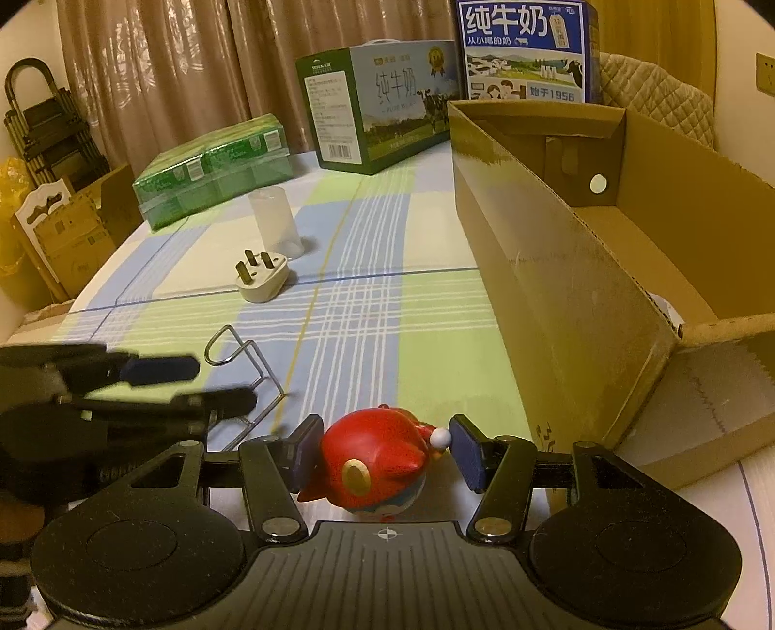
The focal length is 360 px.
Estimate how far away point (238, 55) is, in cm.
103.9
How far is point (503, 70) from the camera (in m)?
0.46
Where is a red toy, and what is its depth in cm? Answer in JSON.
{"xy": [378, 453], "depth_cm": 11.2}
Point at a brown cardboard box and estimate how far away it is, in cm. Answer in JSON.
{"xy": [577, 267], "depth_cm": 10.6}
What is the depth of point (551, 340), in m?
0.14
